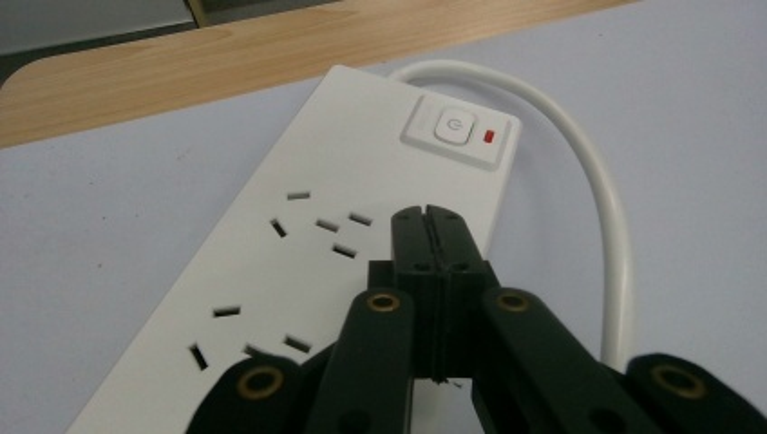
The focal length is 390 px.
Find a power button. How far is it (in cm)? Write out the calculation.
Pixel: (456, 120)
Edges: (437, 120), (470, 131)
Apparent size = √((470 - 437)² + (131 - 120)²) = 35 px
Actual size ≈ 1.3 cm
Depth = focal length × actual size / apparent size = 390 × 1.3 / 35 = 14.5 cm
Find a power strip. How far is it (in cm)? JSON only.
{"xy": [388, 147], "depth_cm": 14.9}
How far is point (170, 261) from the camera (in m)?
0.15
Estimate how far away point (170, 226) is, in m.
0.16
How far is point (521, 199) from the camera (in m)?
0.17
